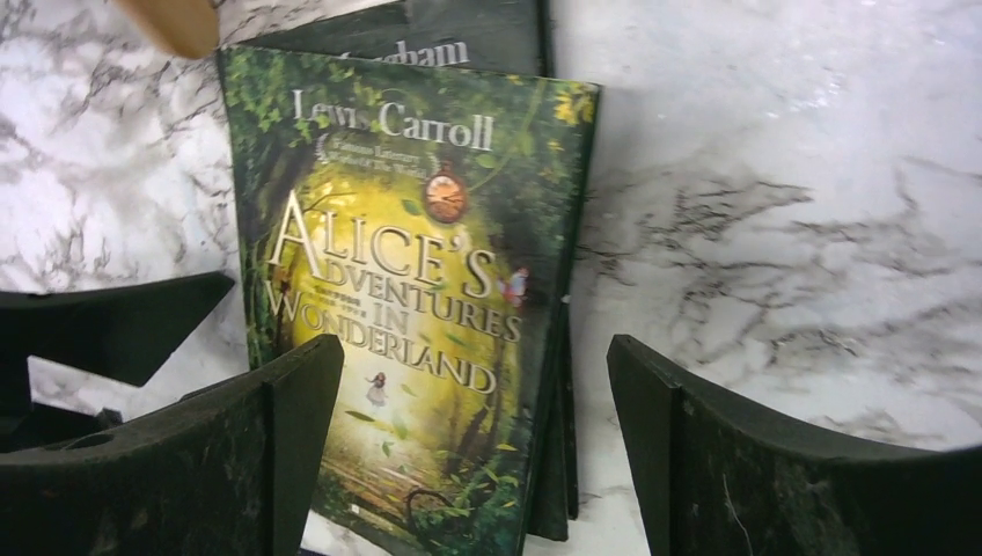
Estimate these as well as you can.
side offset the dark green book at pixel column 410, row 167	left by 0.9 in
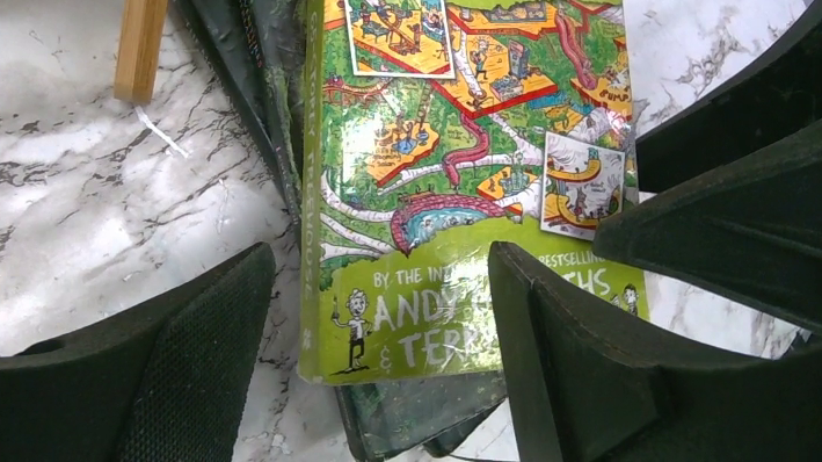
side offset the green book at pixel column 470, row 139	right by 1.2 in
